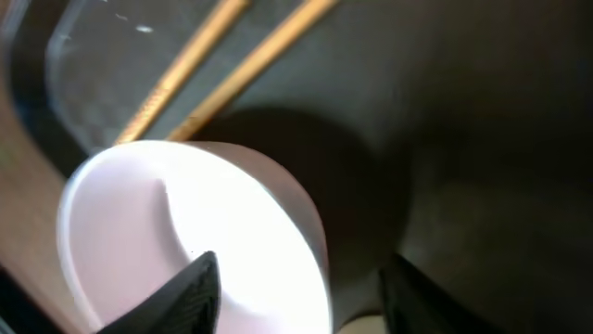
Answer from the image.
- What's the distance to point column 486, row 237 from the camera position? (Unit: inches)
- 4.9 inches
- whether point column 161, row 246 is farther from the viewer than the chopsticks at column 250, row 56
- Yes
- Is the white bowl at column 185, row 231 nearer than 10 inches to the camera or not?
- Yes
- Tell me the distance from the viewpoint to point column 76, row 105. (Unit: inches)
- 6.5 inches
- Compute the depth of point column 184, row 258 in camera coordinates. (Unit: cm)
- 17.1 centimeters
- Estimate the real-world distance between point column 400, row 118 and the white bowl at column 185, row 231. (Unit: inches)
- 4.9 inches
